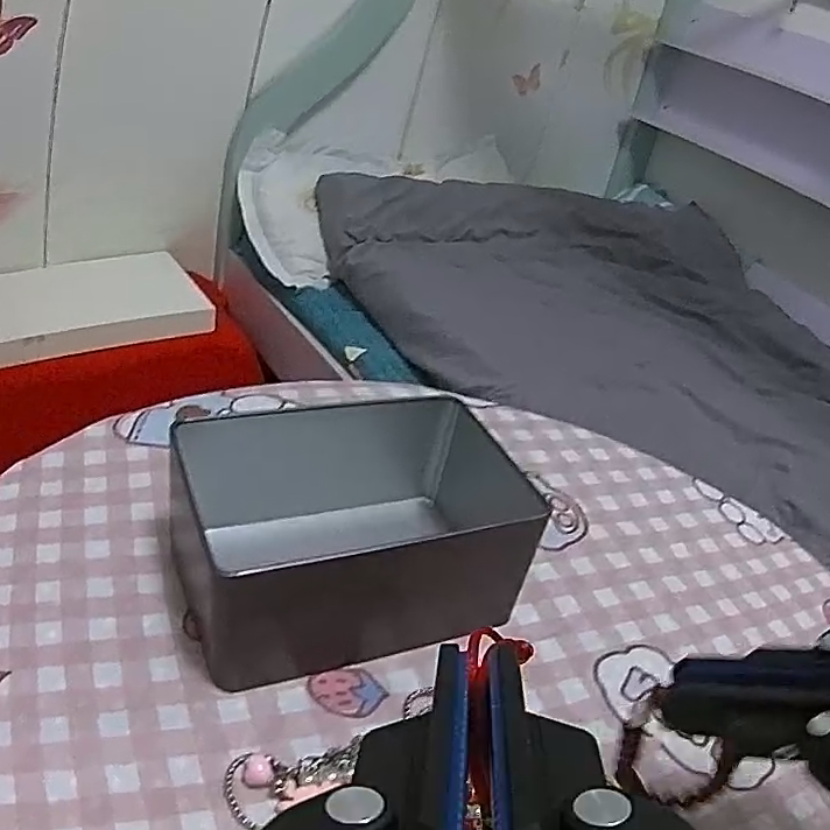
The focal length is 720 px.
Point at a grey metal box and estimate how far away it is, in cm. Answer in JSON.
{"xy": [399, 517], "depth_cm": 37.2}
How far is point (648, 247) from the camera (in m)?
1.52
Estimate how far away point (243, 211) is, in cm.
126.6
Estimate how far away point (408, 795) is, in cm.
8.4
